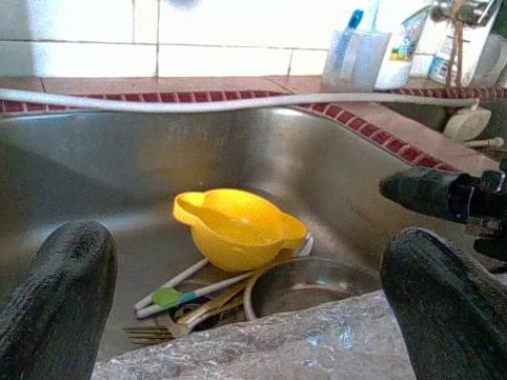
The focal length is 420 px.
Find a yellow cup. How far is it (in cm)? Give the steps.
Position in the image: (240, 228)
Edges: (180, 194), (276, 254)
Size in pixels = sqrt((276 - 180)**2 + (254 - 194)**2) = 113 px
Actual size ~ 12.2 cm
Distance = focal length * actual size / size in pixels = 420 * 12.2 / 113 = 45.3 cm
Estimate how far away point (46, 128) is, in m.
0.392
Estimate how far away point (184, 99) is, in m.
0.447
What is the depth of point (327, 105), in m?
0.489
